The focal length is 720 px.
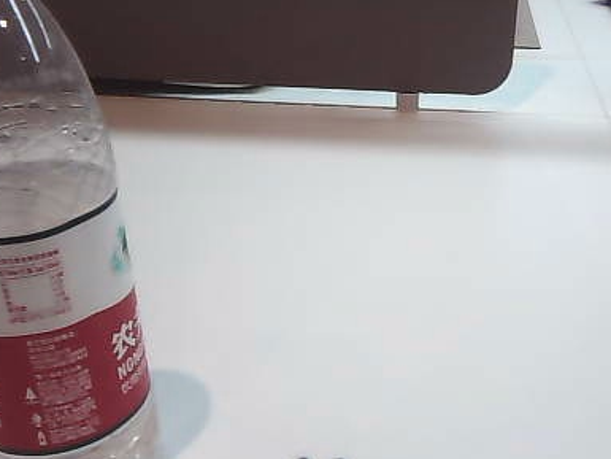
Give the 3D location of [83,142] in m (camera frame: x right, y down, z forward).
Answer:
(-0.075, -0.030, 0.256)

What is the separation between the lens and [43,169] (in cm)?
24.9

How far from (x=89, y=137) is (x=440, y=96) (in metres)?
0.573

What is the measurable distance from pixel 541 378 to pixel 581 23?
877mm

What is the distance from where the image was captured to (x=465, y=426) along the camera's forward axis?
34.0 centimetres

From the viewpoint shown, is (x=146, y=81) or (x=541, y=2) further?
(x=541, y=2)

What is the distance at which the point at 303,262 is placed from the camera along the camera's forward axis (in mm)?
480

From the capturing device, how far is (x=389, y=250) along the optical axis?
490 millimetres

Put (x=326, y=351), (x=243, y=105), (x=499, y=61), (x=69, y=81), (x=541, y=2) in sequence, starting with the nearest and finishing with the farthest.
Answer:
(x=69, y=81) → (x=326, y=351) → (x=499, y=61) → (x=243, y=105) → (x=541, y=2)

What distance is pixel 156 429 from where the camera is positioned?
0.330 metres

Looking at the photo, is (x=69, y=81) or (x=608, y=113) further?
(x=608, y=113)

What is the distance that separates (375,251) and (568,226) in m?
0.147

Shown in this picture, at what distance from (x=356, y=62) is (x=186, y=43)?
0.573 feet

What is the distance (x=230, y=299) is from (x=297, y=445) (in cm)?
13.0

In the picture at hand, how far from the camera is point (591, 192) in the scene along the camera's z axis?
55.6cm

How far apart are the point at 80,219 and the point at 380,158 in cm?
40.4

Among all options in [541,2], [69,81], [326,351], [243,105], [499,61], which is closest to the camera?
[69,81]

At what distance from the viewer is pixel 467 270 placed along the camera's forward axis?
462 millimetres

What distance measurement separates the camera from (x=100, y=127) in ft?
0.872

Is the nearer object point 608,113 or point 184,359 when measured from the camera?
point 184,359

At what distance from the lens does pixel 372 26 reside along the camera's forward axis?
27.44 inches

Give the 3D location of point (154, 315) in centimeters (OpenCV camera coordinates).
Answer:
(-8.7, 5.0, 43.6)

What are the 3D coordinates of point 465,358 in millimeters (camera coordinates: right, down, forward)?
(86, 69, 384)
